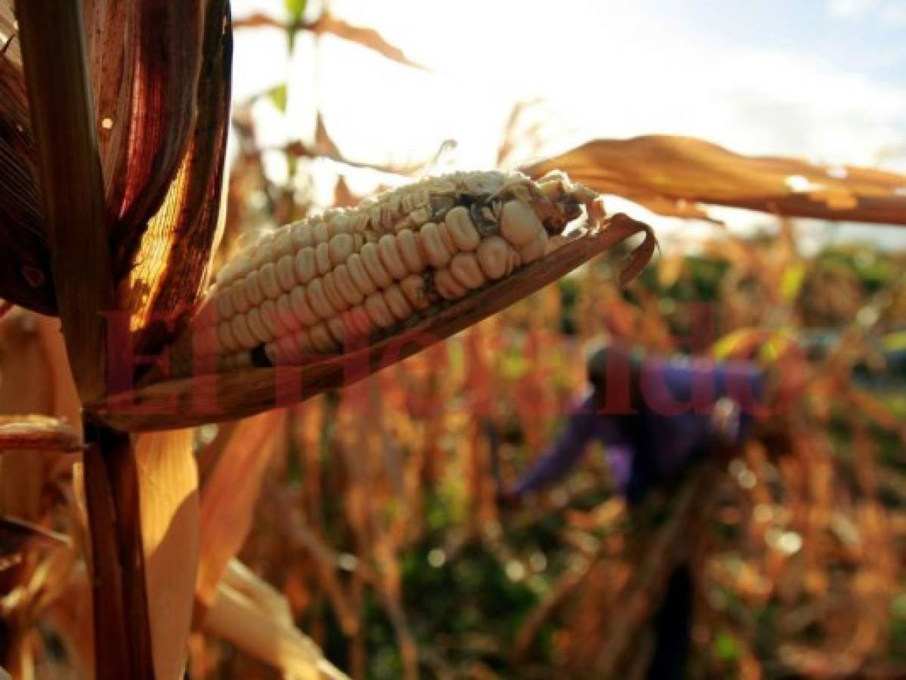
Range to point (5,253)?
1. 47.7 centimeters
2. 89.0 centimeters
1.
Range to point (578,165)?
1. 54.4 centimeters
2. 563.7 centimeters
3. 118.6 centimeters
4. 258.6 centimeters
1.
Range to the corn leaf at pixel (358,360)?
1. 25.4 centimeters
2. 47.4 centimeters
2.
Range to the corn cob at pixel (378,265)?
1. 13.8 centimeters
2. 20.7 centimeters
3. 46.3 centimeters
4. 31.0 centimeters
3.
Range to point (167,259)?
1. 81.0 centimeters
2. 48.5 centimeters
2.
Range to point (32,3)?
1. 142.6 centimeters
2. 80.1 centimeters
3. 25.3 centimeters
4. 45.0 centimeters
4.
